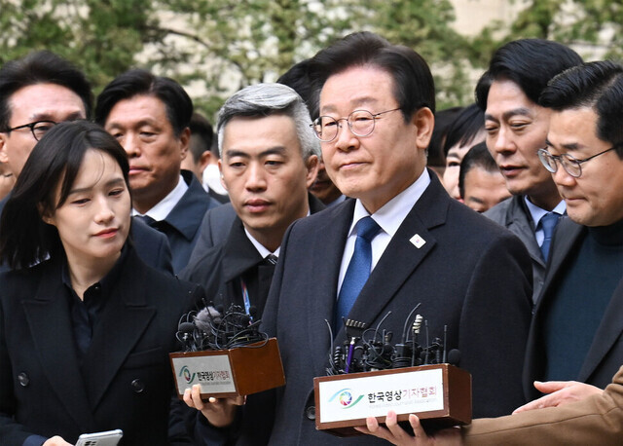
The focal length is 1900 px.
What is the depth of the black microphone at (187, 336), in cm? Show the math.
Edges: (184, 322), (187, 351)
Physical size parallel to the image plane ≈ 10.8 cm
Size in pixels = √((187 − 184)² + (351 − 322)²) = 29 px
Depth = focal length × physical size ÷ size in pixels = 1900 × 10.8 ÷ 29 = 707.6 cm
